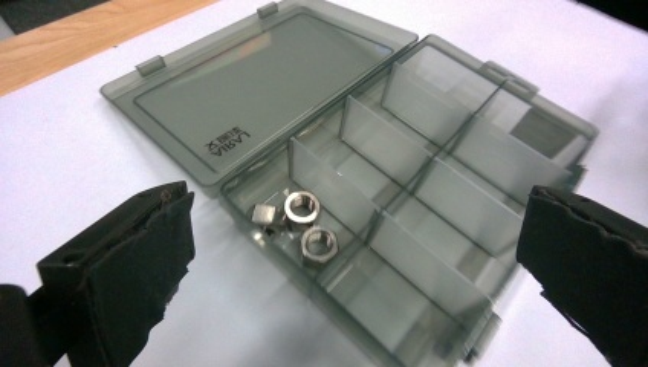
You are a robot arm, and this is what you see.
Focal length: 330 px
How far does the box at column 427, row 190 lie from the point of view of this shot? 20.4 cm
